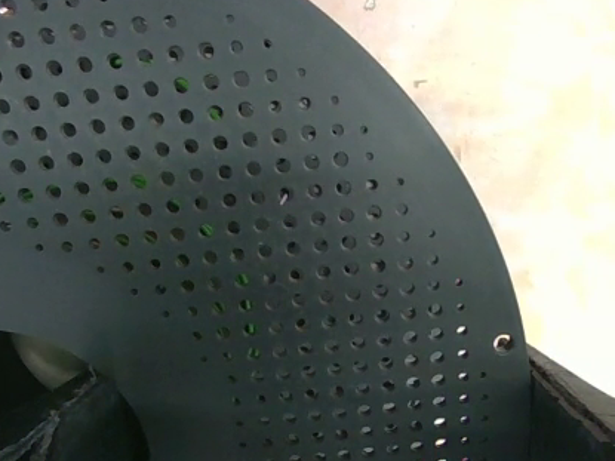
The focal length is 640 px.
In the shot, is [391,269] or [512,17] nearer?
[391,269]

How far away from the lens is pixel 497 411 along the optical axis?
0.115 meters

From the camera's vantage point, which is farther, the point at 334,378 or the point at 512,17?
the point at 512,17

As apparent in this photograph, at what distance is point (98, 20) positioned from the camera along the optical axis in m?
0.099

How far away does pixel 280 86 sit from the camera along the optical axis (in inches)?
4.01

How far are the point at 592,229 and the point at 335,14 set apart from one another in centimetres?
9.0

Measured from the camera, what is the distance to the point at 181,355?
0.112 metres

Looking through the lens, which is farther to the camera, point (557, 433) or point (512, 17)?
point (512, 17)

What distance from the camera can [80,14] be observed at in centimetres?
9.9

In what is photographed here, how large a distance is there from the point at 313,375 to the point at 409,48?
9.1 cm

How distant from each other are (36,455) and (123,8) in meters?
0.066

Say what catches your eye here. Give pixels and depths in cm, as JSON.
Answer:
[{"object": "black round perforated spool", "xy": [135, 141], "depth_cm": 10.3}]

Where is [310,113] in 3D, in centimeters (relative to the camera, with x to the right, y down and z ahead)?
(0.1, -1.8, 10.3)

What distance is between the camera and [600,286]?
17.9 centimetres

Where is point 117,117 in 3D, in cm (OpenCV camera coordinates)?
(-3.0, -1.7, 10.2)

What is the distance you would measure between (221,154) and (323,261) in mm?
24

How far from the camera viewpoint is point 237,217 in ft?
0.350

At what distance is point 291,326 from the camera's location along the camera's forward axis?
11.1cm
